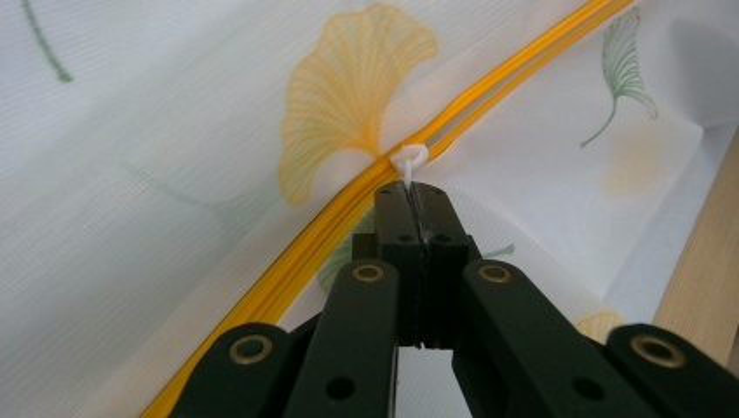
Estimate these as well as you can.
### How far is the spot at (176, 143) from me, looking through this camera?
approximately 10.6 cm

### Find the depth of the spot at (368, 148).
approximately 12.3 cm

### the depth at the spot at (269, 143)?
approximately 11.7 cm

### From where this photo was taken, how far away is the spot at (610, 265)?
approximately 15.9 cm

